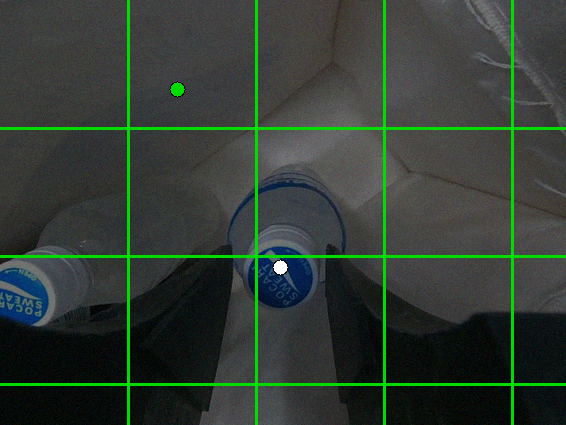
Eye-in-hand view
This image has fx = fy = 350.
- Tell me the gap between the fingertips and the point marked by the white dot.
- 2.0 centimeters
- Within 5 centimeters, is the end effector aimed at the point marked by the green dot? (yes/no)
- no
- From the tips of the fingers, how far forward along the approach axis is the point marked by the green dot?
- 8.1 centimeters
